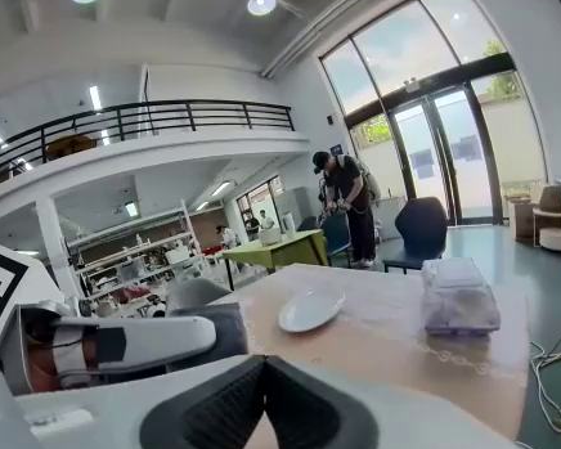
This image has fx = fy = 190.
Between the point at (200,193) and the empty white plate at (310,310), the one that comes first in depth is the empty white plate at (310,310).
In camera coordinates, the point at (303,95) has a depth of 14.6ft.
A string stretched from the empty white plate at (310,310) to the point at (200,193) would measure 17.3ft.
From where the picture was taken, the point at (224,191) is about 17.2ft away.
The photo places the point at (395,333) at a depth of 0.8ft.
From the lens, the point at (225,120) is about 12.3ft away.
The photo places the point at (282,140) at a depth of 14.1ft.
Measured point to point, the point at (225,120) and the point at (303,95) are 6.7ft apart.
